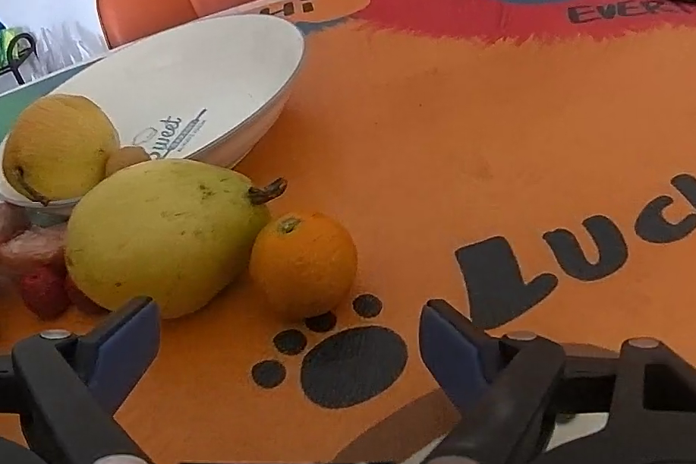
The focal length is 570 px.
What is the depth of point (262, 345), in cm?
20.0
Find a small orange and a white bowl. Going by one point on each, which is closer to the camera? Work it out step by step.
Small orange: pixel (303, 258), depth ≈ 18.8 cm
White bowl: pixel (197, 89), depth ≈ 37.3 cm
Depths: 18.8 < 37.3
Answer: small orange
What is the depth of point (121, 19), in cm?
73.0
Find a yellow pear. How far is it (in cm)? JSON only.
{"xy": [58, 145], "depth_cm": 26.7}
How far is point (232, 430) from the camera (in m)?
0.173
